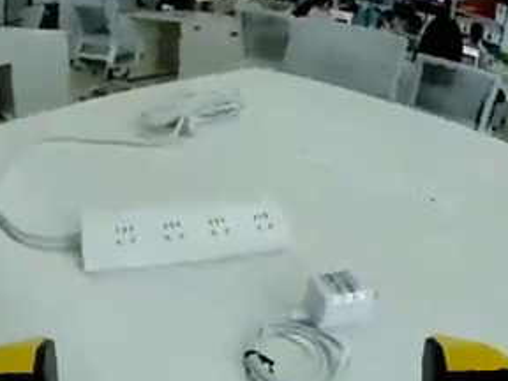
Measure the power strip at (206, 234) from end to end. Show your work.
Real size ≈ 19.8 cm
Edges: (81, 242), (288, 229)
Apparent size = sqrt((288 - 81)^2 + (242 - 229)^2) = 207 px
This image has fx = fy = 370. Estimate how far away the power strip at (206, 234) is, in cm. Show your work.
Distance = focal length * real size / apparent size = 370 * 19.8 / 207 = 35.4 cm
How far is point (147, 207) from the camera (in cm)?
41.9
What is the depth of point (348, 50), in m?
1.223
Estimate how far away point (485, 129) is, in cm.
152.1
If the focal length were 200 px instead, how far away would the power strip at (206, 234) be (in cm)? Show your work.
Distance = focal length * real size / apparent size = 200 * 19.8 / 207 = 19.1 cm
